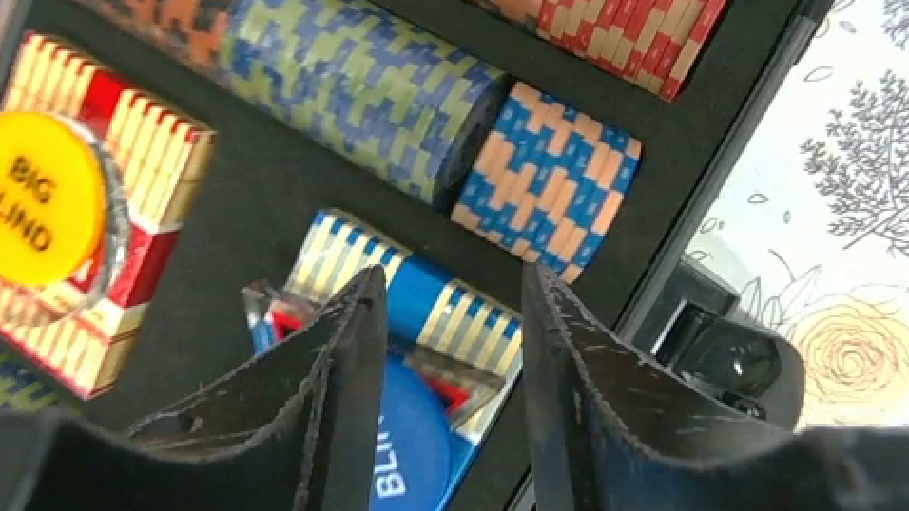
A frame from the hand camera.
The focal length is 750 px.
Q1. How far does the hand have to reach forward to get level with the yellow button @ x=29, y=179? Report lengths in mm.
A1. 53 millimeters.

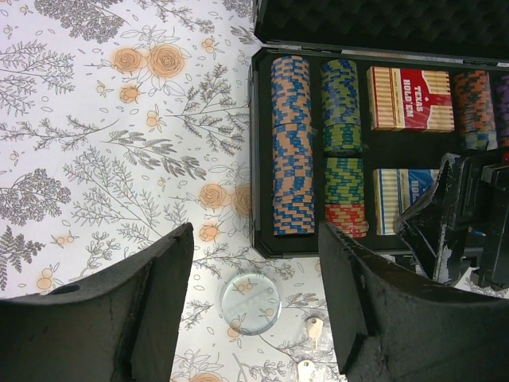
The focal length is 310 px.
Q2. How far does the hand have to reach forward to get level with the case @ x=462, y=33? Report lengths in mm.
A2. 257 millimeters.

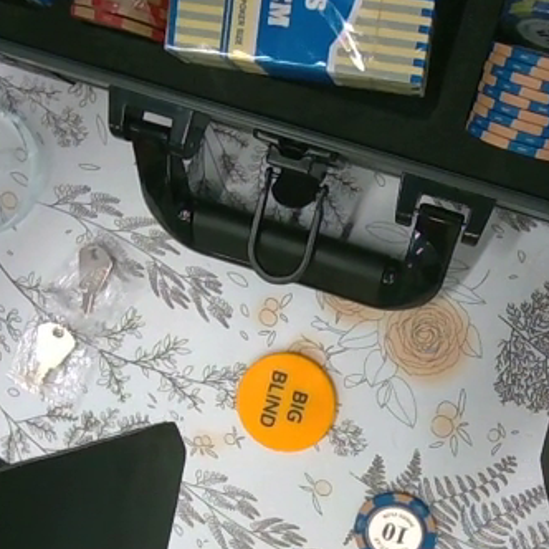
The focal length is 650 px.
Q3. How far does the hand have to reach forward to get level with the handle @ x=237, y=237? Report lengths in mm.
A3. 141 millimeters.

